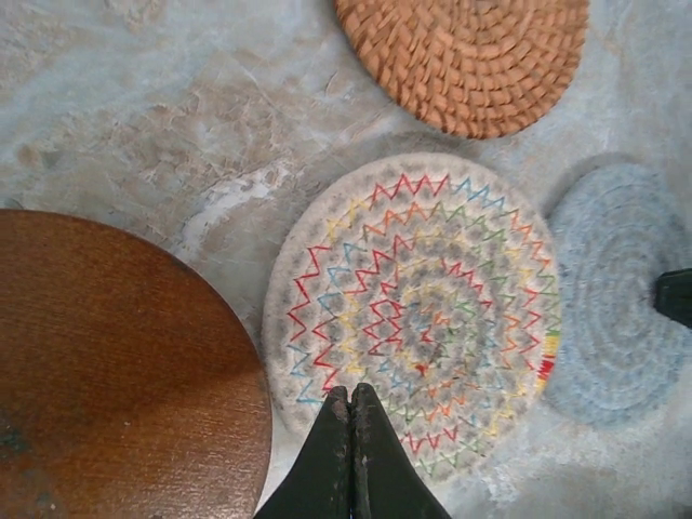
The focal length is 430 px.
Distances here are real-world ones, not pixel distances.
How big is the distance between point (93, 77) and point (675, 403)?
0.869ft

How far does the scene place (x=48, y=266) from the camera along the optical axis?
0.292 ft

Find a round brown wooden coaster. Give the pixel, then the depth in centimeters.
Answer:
[109, 369], 9.4 centimeters

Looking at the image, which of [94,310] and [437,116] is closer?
[94,310]

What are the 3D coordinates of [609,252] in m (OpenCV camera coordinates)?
(0.105, -0.004, 0.167)

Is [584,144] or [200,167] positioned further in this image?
[584,144]

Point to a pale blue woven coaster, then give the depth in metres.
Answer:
(616,293), 0.170 metres

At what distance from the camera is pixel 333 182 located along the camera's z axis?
0.413ft

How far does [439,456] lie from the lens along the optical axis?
0.449 ft

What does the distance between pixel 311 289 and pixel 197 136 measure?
5.0cm

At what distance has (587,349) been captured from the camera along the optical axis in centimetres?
16.5

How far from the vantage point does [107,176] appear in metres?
0.103

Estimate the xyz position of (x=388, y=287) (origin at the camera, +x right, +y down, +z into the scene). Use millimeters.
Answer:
(13, 8, 127)

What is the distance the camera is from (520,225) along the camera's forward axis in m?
0.144

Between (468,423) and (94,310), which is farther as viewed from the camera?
(468,423)

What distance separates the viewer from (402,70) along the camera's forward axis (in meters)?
0.127

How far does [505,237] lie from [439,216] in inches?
1.05

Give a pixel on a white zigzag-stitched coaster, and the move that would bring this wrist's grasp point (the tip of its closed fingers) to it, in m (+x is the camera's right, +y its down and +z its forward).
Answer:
(422,314), offset (0.023, -0.017, 0.037)

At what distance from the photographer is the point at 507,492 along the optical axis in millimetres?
160

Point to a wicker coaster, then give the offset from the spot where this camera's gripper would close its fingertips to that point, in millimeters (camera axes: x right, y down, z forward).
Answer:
(465,60), offset (38, -98, 41)

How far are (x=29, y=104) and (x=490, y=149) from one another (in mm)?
134
